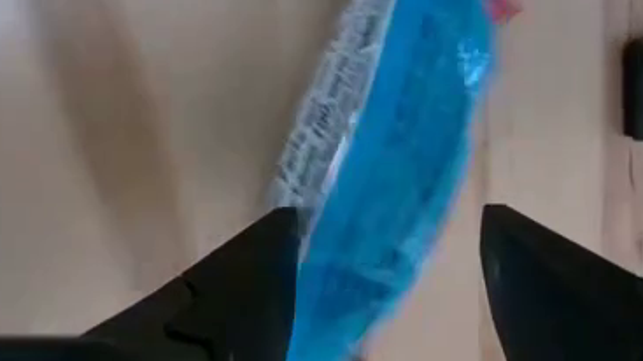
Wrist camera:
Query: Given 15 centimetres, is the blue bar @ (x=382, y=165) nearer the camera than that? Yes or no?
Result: yes
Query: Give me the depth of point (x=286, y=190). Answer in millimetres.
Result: about 117 millimetres
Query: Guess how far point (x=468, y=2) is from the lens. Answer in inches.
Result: about 4.0 inches
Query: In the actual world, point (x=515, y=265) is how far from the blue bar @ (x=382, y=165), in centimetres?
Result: about 3.1 centimetres
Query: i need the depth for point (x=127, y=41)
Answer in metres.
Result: about 0.107 metres
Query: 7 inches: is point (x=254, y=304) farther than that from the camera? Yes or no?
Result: no
